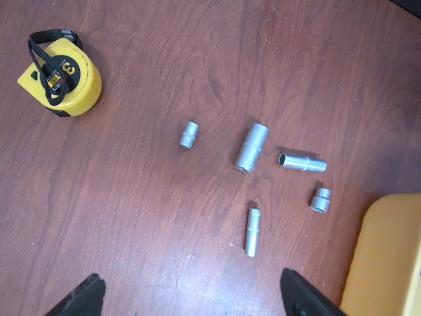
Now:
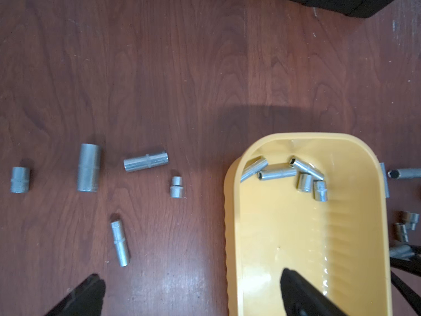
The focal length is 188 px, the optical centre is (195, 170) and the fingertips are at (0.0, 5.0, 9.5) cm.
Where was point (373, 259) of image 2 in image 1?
out of view
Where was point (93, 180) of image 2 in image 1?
[254, 162]
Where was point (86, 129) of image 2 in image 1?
[253, 111]
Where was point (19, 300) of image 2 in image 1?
[146, 246]
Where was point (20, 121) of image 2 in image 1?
[202, 83]
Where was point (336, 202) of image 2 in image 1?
out of view
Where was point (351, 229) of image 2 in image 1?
out of view
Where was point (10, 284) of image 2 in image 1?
[145, 228]
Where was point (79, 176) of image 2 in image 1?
[243, 152]
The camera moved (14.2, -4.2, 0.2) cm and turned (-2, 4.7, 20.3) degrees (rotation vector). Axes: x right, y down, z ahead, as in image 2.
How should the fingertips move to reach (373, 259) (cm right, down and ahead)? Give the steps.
Match in image 1: out of view, so can't triangulate
Depth by eye ~ 20.5 cm
Right of the camera ~ 19.6 cm
Down from the camera ~ 9.1 cm
From the fingertips = (right, down, depth) - fingertips = (19.6, 9.1, 20.5) - (0.0, 5.0, 9.5) = (19.6, 4.1, 11.0) cm
Between the fingers? no
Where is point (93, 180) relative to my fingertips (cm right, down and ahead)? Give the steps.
Match in image 1: (254, 162)
Lens distortion: small
With the camera's turn undone = (254, 162) rotated by (2, -4.7, -20.3) degrees = (231, 139)
Parallax in x = 231 - 93 = 138 px
Pixels from centre = 231 - 195 = 36 px
Depth = (focal length * move right - pixels from centre * move ahead) / parallax = (188 * 14.2 - 36 * 0.2) / 138 = (2669.6 - 7.2) / 138 = 2662.4 / 138 = 19.3 cm
Right of the camera = (x - centre x) * depth / focal length = (93 - 195) * 19.3 / 188 = -10.5 cm
Down from the camera = (y - centre y) * depth / focal length = (180 - 170) * 19.3 / 188 = 1.0 cm
From the fingertips = (right, down, depth) - fingertips = (-10.5, 1.0, 19.3) - (0.0, 5.0, 9.5) = (-10.5, -4.0, 9.8) cm
Between the fingers? no
